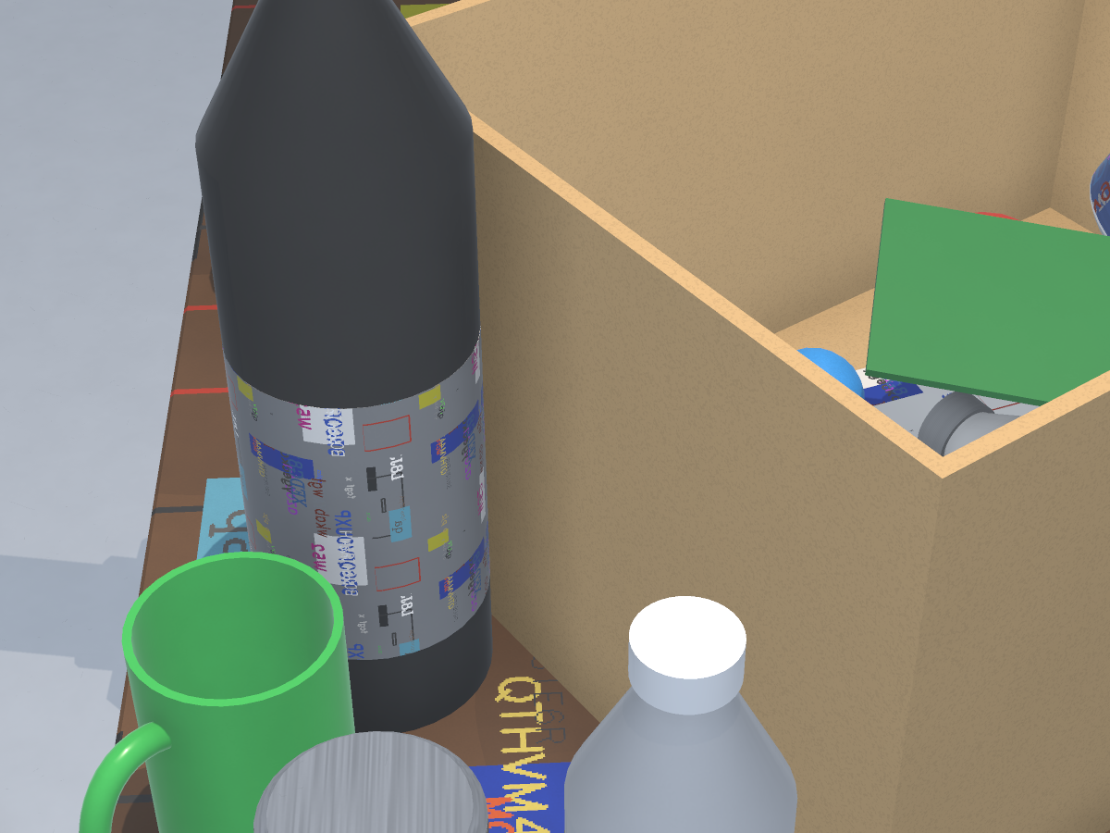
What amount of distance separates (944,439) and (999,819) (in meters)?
0.182

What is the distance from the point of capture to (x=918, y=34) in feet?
2.943

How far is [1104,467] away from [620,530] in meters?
0.176

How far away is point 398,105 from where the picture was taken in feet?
2.011

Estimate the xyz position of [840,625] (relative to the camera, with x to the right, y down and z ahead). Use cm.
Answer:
(8.4, 6.1, 59.5)

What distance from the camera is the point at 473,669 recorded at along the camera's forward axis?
763 millimetres

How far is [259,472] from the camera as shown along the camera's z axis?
69.3 centimetres

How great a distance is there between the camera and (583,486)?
69.8cm

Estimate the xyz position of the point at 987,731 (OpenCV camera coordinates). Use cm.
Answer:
(13.2, 9.6, 61.9)

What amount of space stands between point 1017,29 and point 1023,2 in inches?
0.53

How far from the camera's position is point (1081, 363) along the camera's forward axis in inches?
28.81

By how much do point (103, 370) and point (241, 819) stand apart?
170.9cm

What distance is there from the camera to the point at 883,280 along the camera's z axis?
2.463 ft

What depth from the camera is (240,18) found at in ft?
3.949

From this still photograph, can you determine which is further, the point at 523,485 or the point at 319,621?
the point at 523,485

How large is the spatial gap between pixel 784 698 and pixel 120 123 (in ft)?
7.376

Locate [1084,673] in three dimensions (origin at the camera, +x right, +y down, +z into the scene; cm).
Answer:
(16.7, 8.1, 63.9)

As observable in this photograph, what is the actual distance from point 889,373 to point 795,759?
0.152 meters

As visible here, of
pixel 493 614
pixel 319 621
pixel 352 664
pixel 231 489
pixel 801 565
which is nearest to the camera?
pixel 801 565

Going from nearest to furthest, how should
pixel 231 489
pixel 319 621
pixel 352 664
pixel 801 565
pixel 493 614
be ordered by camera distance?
1. pixel 801 565
2. pixel 319 621
3. pixel 352 664
4. pixel 493 614
5. pixel 231 489

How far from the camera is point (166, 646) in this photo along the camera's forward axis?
67.7cm

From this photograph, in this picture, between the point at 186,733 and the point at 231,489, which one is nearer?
the point at 186,733
